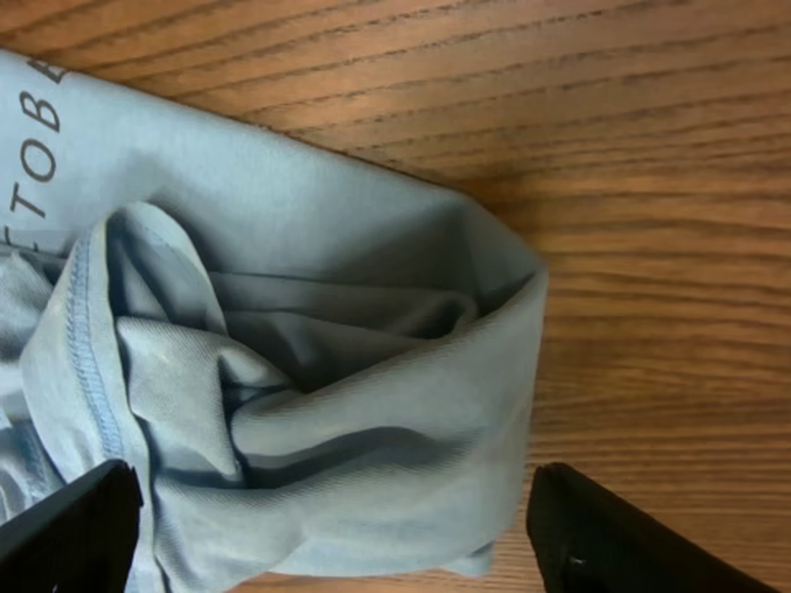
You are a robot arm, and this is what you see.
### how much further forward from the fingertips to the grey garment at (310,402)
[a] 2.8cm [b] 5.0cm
b

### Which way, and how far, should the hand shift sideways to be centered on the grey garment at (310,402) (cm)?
Left: 0.6cm

